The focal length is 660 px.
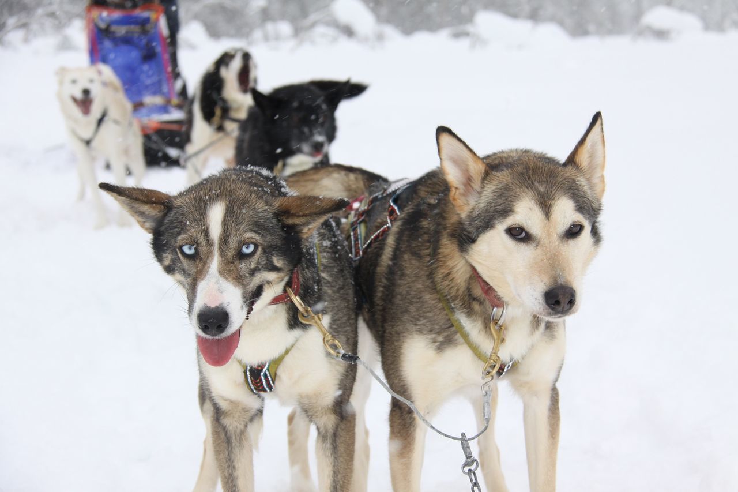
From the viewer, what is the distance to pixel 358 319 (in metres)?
2.93

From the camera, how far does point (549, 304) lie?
2121 mm

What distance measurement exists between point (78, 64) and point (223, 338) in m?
15.9

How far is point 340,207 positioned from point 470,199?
0.49m

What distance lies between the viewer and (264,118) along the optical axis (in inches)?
204

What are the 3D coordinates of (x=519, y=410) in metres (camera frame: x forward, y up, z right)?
(3.94, -0.99, 0.90)

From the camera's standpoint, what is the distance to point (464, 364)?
255cm

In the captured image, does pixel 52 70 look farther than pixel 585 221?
Yes

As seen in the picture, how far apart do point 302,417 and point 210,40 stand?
70.4 ft

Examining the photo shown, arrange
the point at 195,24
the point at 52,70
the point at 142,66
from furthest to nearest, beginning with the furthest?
the point at 195,24
the point at 52,70
the point at 142,66

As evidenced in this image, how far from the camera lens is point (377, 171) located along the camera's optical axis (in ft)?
27.8

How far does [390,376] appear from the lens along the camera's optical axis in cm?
270

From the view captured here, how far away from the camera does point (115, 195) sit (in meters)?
2.33

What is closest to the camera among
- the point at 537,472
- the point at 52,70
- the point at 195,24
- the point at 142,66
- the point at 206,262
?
the point at 206,262

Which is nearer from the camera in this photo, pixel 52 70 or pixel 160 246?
pixel 160 246

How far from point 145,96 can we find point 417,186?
7.00 metres

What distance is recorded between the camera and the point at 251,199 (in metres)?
2.43

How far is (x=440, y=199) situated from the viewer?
9.14 ft

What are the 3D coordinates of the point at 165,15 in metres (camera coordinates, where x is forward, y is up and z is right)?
(8.76, 3.07, -2.70)

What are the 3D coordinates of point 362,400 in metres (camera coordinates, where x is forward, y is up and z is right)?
(3.22, -0.75, -0.03)

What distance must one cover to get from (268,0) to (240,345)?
30.8 m

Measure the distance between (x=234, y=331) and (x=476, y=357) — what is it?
3.06ft
